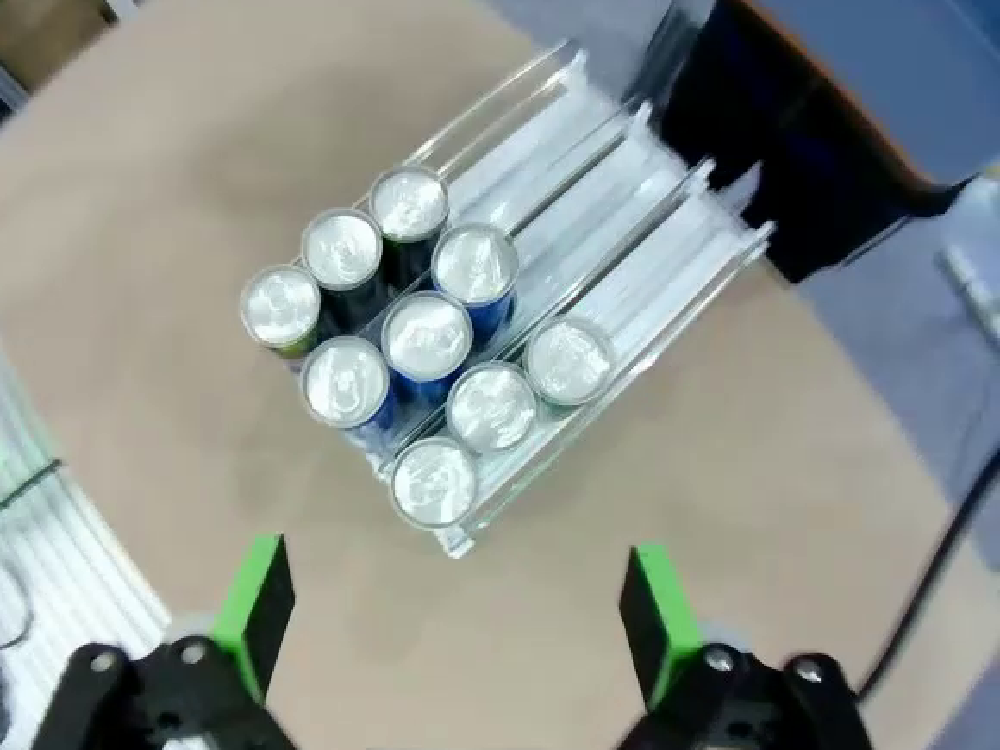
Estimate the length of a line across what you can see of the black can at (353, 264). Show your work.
Actual span ≈ 4.5 cm
Opposite edges: (317, 283), (382, 251)
Apparent span = sqrt((382 - 317)^2 + (283 - 251)^2) = 72 px
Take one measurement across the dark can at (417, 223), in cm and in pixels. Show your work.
Actual span ≈ 4.3 cm
Opposite edges: (382, 233), (447, 215)
Apparent span = sqrt((447 - 382)^2 + (233 - 215)^2) = 67 px
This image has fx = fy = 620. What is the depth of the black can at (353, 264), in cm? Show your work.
Distance = focal length * actual span / apparent span = 620 * 4.5 / 72 = 38.8 cm
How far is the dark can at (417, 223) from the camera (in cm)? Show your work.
Distance = focal length * actual span / apparent span = 620 * 4.3 / 67 = 39.8 cm
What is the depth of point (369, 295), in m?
0.413
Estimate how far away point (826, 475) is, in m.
0.470
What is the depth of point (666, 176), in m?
0.514
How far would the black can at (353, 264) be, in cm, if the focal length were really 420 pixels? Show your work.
Distance = focal length * actual span / apparent span = 420 * 4.5 / 72 = 26.2 cm
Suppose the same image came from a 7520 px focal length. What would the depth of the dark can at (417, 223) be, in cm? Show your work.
Distance = focal length * actual span / apparent span = 7520 * 4.3 / 67 = 482.6 cm
